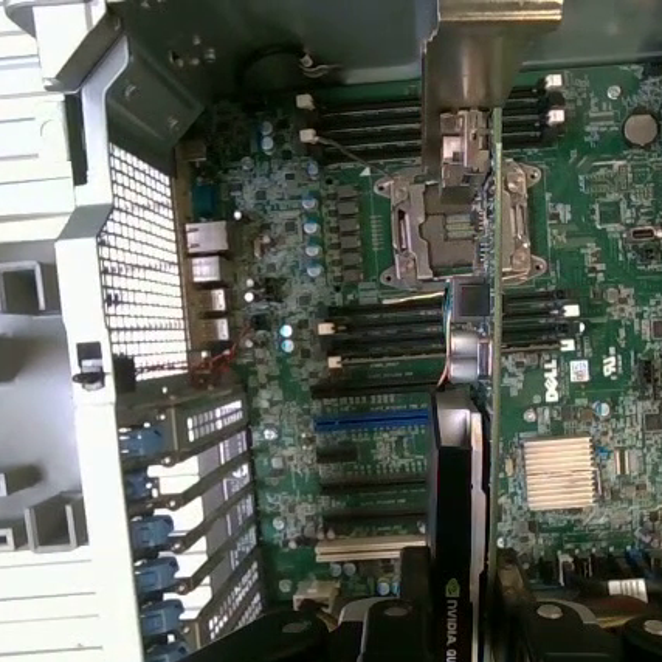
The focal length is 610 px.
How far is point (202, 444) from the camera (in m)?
0.311
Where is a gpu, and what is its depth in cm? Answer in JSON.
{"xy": [455, 620], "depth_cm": 14.7}
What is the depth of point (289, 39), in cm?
32.4
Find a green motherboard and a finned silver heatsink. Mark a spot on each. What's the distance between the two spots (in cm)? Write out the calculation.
Green motherboard: pixel (617, 248), depth ~ 37.7 cm
Finned silver heatsink: pixel (558, 470), depth ~ 38.4 cm
Difference across the image ~ 14.2 cm
Depth difference = 38.4 - 37.7 = 0.7 cm
Total distance = sqrt(difference across the image**2 + depth difference**2) = sqrt(14.2**2 + 0.7**2) = 14.2 cm
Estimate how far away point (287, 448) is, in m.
0.389
